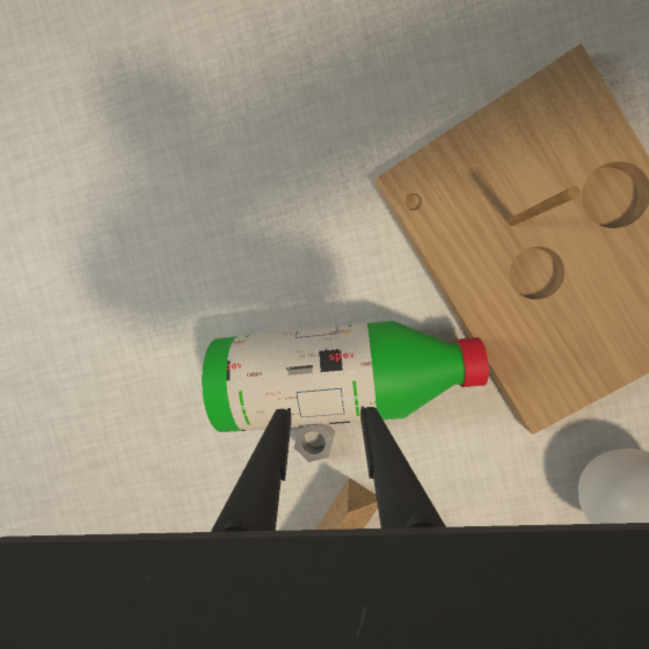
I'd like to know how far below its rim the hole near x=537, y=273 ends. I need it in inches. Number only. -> 0.4
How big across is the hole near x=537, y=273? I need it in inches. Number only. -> 1.3
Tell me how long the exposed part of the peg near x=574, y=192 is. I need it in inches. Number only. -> 2.7
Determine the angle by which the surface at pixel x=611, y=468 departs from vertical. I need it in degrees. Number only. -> 7
